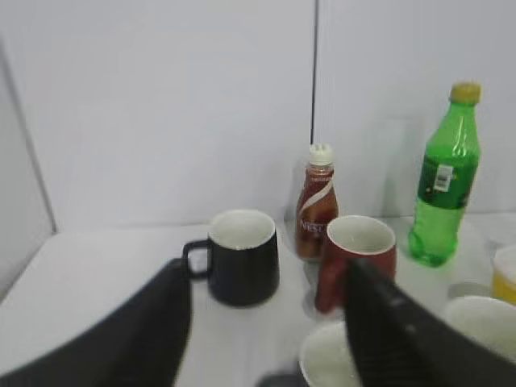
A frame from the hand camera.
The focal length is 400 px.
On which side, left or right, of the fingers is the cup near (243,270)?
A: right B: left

B: left

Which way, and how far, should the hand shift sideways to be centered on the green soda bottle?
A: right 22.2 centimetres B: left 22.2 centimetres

A: right 22.2 centimetres

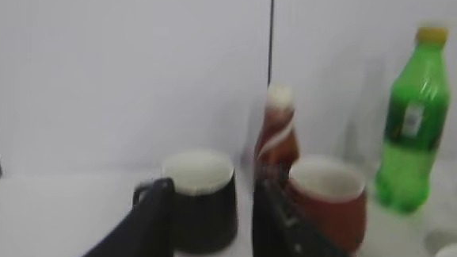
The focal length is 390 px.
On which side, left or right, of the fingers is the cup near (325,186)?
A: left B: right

B: right

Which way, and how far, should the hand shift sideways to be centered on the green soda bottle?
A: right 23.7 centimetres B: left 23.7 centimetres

A: right 23.7 centimetres

